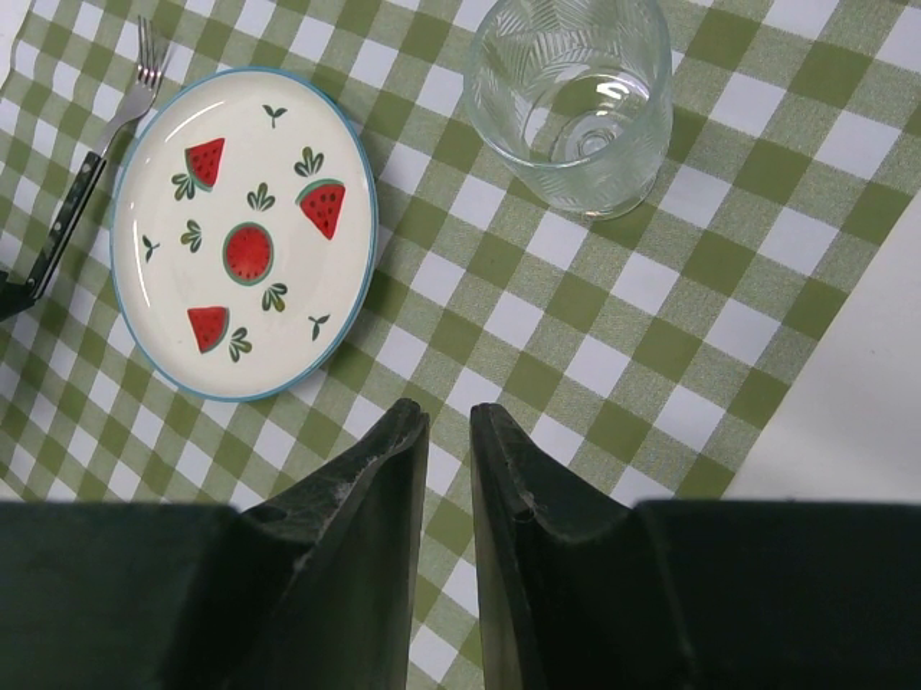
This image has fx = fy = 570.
<question>To get my fingers lined up with the fork, which way and how far do I move sideways, in centimetres? Number only. Count right as positive.</question>
<answer>-22.8</answer>
<question>How far in front of the end effector tip, along its axis, is the fork, in centimetres? Number only.</question>
<answer>30.4</answer>
